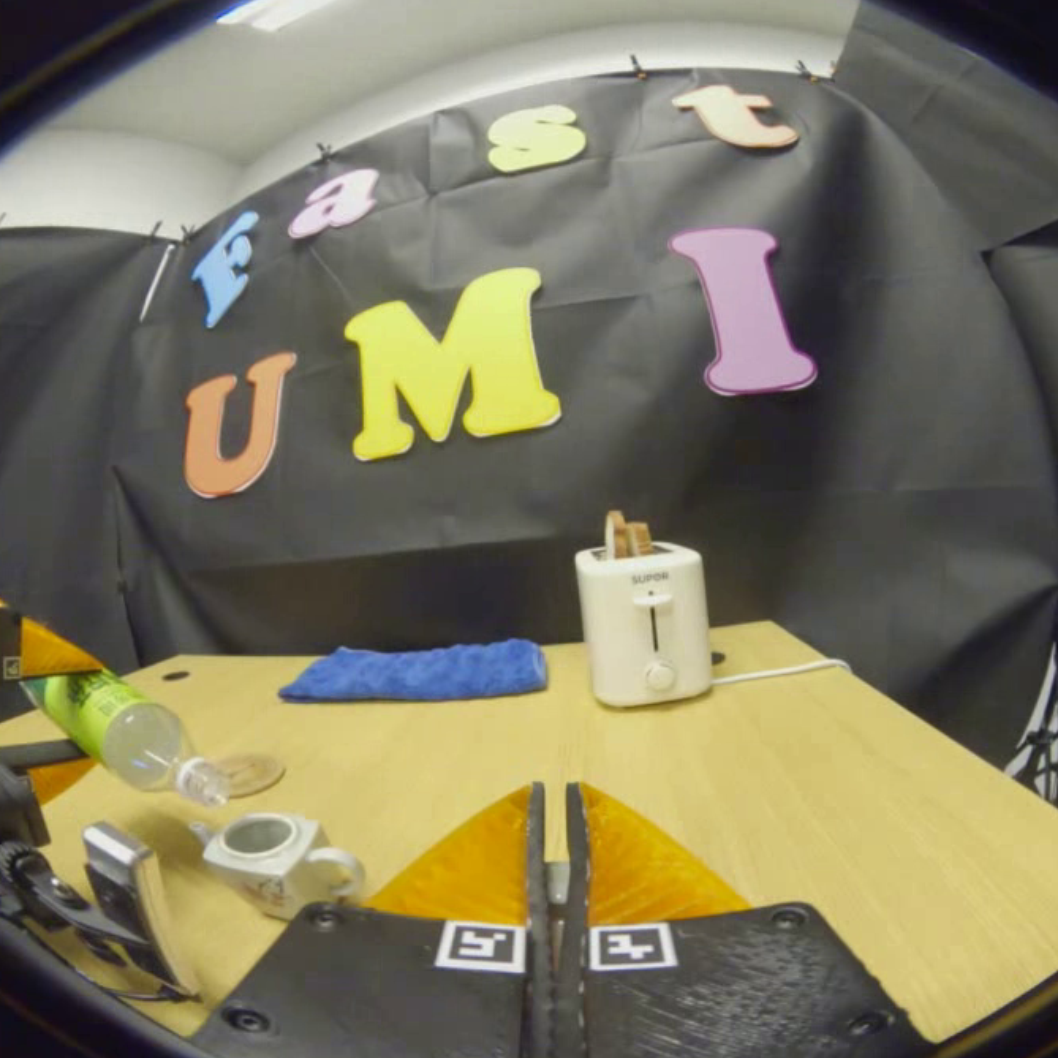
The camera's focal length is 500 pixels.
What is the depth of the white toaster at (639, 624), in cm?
48.8
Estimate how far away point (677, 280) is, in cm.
60.8
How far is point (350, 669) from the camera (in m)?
0.64
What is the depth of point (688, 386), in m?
0.63
